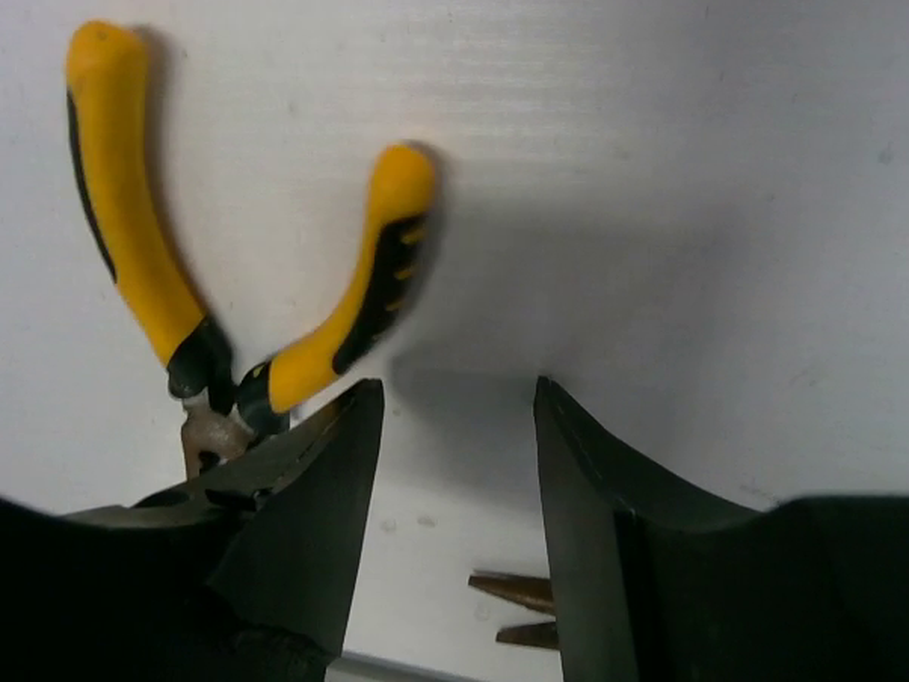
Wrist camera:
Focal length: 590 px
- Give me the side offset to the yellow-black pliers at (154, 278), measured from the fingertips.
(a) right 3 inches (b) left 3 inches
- b
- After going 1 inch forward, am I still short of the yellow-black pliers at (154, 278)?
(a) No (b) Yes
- a
